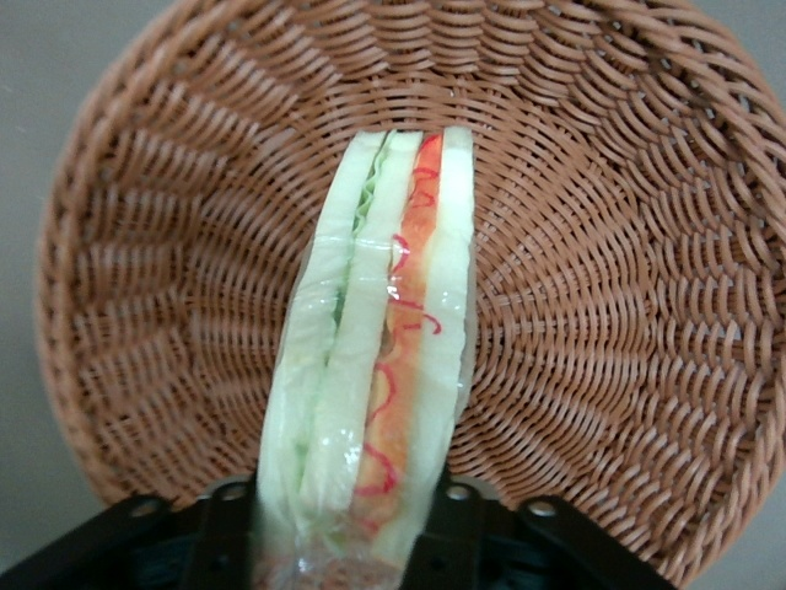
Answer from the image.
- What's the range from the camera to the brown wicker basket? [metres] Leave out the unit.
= 0.191
